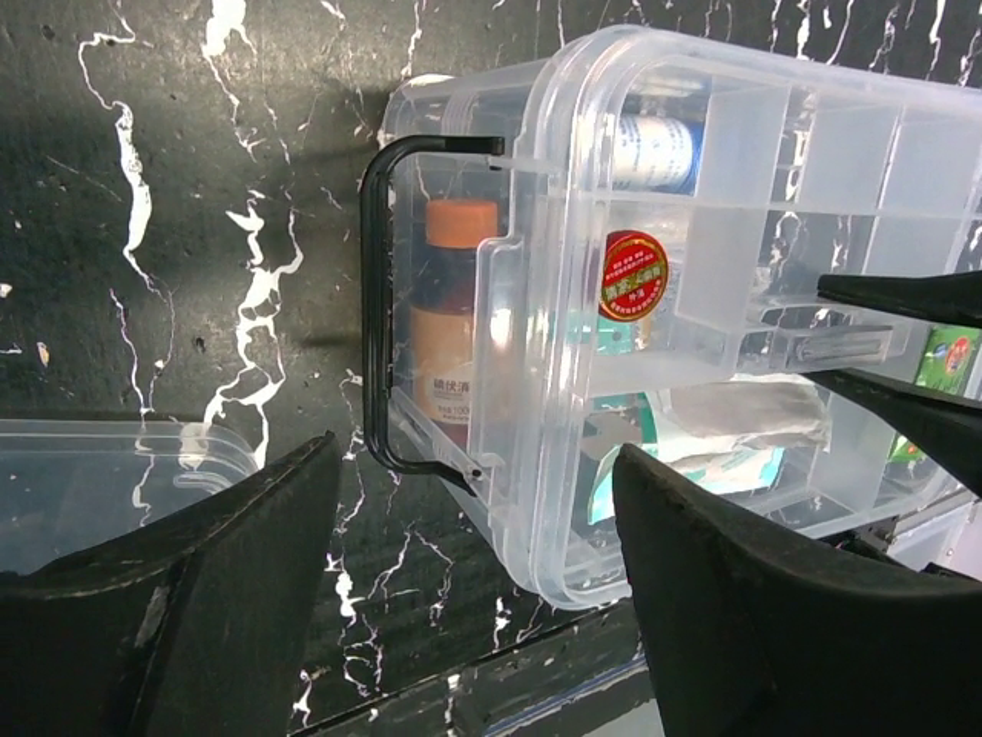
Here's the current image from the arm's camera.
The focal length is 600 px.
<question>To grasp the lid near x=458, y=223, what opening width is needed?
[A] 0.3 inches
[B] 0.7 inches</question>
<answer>B</answer>
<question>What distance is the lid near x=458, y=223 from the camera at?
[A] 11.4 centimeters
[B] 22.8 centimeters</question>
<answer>B</answer>
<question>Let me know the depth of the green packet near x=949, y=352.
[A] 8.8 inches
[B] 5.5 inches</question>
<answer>A</answer>
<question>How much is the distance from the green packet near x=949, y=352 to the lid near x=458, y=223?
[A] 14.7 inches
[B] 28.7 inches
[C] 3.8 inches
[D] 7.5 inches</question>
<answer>D</answer>
